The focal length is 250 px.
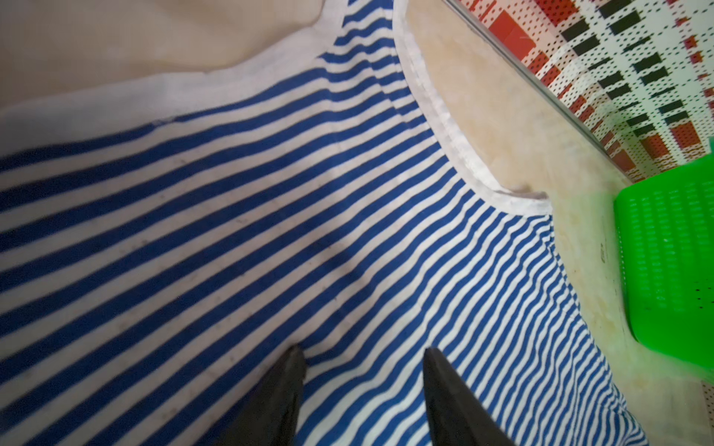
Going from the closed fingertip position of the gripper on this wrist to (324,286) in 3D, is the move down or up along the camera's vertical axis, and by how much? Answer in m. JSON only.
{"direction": "up", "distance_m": 0.023}

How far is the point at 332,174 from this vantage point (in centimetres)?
12.3

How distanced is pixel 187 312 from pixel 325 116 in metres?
0.10

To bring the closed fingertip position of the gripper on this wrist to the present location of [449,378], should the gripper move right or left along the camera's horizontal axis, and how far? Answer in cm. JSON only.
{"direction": "right", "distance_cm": 2.8}

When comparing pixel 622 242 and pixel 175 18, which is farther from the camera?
pixel 622 242

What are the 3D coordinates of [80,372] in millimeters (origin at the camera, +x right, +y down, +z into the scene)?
(-79, 40, 70)

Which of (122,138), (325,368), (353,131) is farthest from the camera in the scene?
(353,131)

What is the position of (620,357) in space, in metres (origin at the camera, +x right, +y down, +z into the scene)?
(0.278, 0.137, 0.268)

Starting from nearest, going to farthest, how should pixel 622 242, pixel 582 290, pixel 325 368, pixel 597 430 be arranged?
pixel 325 368 → pixel 597 430 → pixel 582 290 → pixel 622 242

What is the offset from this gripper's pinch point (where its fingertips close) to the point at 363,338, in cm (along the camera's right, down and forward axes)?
(0.2, 0.0, 2.3)

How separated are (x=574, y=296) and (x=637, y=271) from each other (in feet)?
0.49

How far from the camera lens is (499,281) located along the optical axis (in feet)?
0.58

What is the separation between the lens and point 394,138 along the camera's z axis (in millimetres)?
148

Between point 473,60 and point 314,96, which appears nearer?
point 314,96

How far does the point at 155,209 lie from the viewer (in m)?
0.09

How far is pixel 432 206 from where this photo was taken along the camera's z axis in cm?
15.4

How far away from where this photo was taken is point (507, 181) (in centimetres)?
20.8

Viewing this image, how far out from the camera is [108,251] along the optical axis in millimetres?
77

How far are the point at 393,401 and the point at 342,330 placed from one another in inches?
1.61

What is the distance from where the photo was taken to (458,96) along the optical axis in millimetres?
193

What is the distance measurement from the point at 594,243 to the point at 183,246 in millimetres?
385

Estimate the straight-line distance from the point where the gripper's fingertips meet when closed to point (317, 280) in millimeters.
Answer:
36

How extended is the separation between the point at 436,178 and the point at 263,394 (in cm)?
13.8

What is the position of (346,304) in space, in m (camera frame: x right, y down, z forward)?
(-0.006, 0.036, 0.115)

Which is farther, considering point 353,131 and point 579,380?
point 579,380

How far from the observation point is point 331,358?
0.11 metres

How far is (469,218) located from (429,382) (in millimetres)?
111
